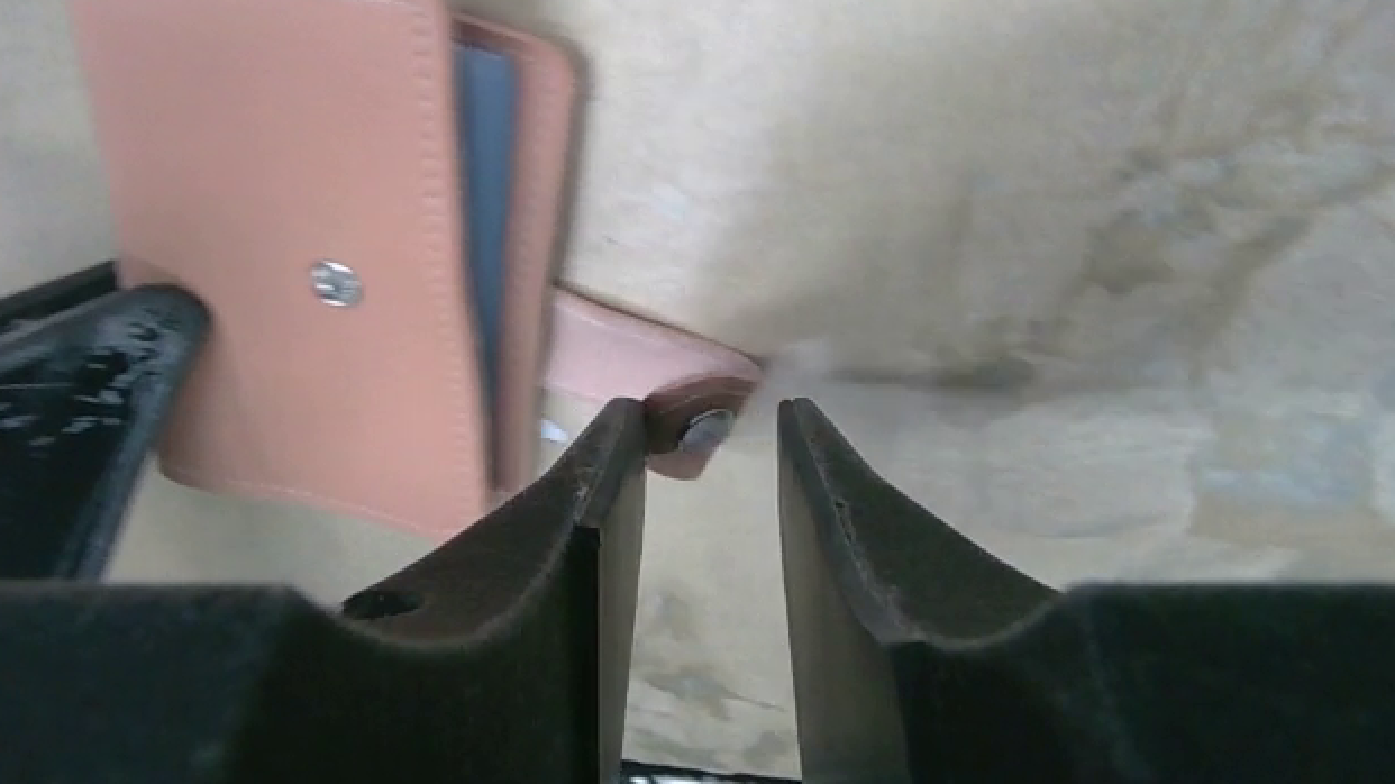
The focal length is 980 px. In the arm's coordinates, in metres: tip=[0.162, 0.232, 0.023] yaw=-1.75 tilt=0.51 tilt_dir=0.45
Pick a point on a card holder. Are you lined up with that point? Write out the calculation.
Card holder: at (284, 133)
Where the gripper would land: (741, 368)
Gap right in the picture ≈ -0.067 m
Gap up in the picture ≈ 0.040 m
Picture right, in the arm's axes = (cos(yaw), sin(yaw)) = (cos(-1.75), sin(-1.75)) = (-0.178, -0.984)
Picture up, in the arm's axes = (-sin(yaw), cos(yaw)) = (0.984, -0.178)
Move = gap right × picture right + gap up × picture up = -0.067 × (-0.178, -0.984) + 0.040 × (0.984, -0.178) = (0.051, 0.059) m
New position = tip + move = (0.162, 0.232) + (0.051, 0.059) = (0.213, 0.291) m
Length of the move = √(0.051² + 0.059²) = 0.078 m
Lined up (within 0.02 m)? 0.078 ≥ 0.02, so no
